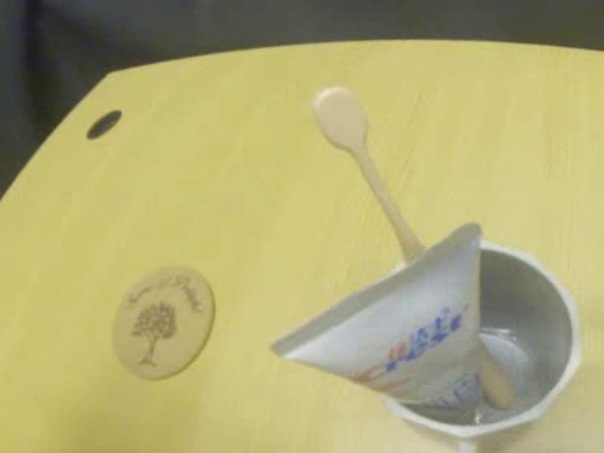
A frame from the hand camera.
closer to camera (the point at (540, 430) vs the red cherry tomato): not in frame
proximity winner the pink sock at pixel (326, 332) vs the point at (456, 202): pink sock not visible
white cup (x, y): (554, 311)
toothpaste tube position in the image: (405, 335)
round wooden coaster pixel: (164, 320)
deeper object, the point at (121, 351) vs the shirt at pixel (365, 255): no shirt in view
